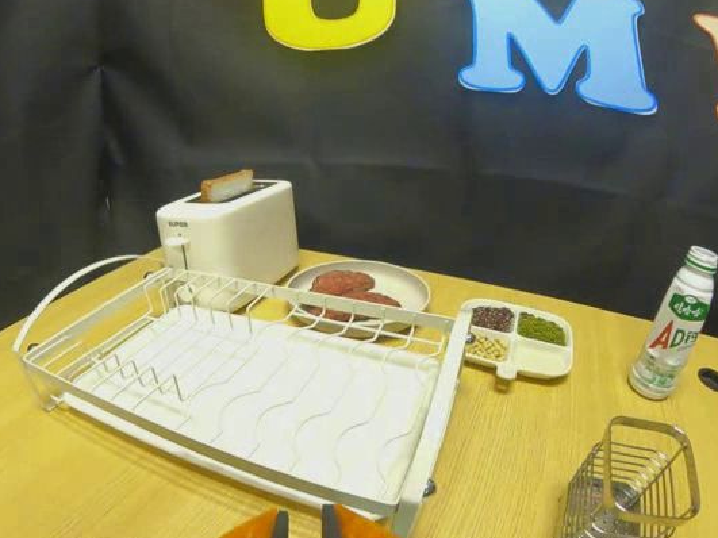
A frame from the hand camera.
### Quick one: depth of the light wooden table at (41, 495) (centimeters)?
25.3 cm

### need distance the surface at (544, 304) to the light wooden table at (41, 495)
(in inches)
28.0 in

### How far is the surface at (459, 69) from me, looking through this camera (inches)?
27.3 in

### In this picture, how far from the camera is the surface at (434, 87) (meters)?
0.720 m

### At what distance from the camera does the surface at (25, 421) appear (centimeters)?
34.8 cm

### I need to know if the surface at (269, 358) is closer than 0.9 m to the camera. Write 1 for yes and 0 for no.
1

